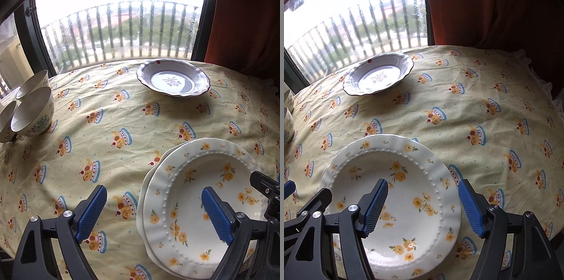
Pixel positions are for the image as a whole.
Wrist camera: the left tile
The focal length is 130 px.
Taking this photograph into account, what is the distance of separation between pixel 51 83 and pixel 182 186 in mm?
496

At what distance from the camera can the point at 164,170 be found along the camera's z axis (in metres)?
0.158

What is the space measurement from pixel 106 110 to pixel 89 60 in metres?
2.082

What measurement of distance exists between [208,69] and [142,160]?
0.385 m

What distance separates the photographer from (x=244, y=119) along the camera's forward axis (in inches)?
9.67

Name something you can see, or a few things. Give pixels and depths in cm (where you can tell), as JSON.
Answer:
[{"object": "dark-framed window", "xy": [117, 34]}, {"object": "tabletop", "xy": [130, 121], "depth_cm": 25.2}, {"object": "scalloped purple-trimmed dish", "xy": [173, 78], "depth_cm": 31.3}, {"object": "rust-red curtain", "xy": [259, 37]}]

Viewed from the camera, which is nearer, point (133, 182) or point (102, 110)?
point (133, 182)

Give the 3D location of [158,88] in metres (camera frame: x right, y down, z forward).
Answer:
(0.042, -0.121, 0.292)

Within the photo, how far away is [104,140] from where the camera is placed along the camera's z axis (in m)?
0.232

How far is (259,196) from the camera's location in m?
0.129

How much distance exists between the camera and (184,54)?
1713mm

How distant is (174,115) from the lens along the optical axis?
0.254 metres

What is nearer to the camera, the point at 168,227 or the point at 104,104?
the point at 168,227

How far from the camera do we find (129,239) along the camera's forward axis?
0.489 feet

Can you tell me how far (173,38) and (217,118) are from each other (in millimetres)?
1937

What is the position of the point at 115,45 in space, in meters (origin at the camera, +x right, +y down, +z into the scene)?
(-0.407, -1.417, 1.594)

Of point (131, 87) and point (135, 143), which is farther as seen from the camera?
point (131, 87)

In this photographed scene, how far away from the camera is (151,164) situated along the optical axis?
20.1cm
